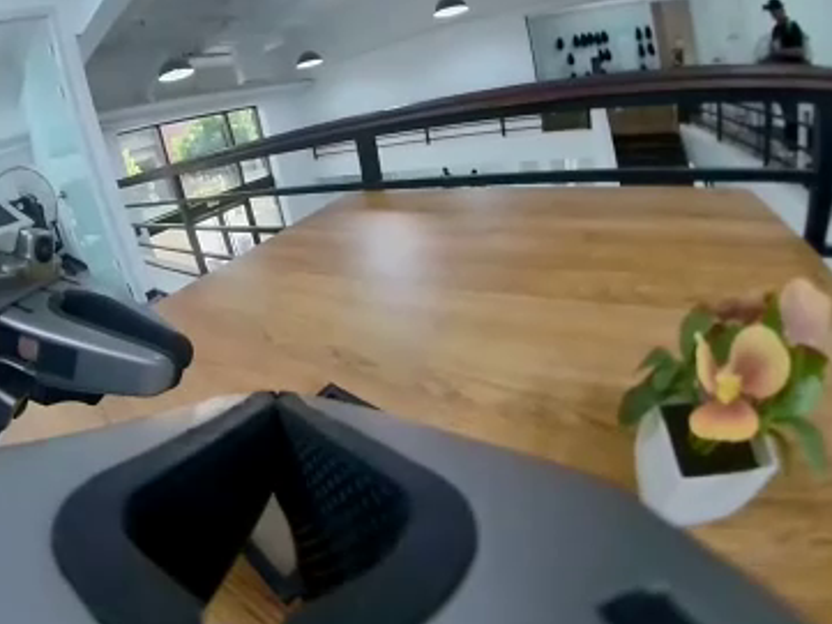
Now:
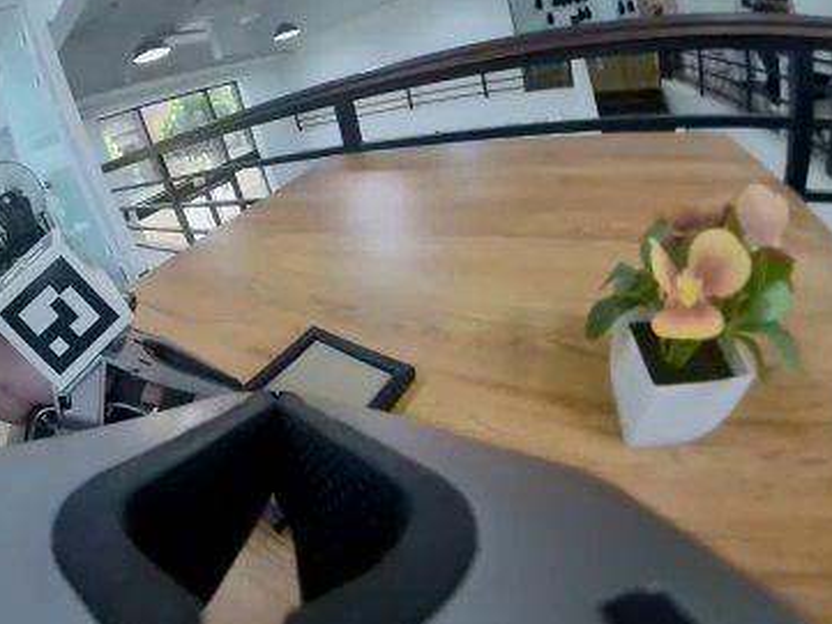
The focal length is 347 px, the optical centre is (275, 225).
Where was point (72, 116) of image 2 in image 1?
[93, 128]
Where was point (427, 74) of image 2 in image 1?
[448, 116]
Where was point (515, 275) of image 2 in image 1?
[539, 339]
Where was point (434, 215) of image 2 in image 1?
[456, 266]
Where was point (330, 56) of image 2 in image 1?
[352, 86]
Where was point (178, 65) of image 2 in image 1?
[201, 86]
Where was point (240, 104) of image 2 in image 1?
[259, 130]
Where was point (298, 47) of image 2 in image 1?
[320, 76]
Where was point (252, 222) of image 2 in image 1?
[267, 257]
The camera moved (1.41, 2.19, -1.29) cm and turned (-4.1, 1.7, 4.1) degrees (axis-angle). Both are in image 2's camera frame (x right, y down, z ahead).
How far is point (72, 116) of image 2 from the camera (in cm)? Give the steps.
In image 1: (93, 128)
Lens distortion: too large to triangulate
Depth ~ 224.6 cm
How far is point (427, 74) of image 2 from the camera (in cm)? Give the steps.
In image 1: (448, 116)
Lens distortion: too large to triangulate
Depth ~ 85.8 cm
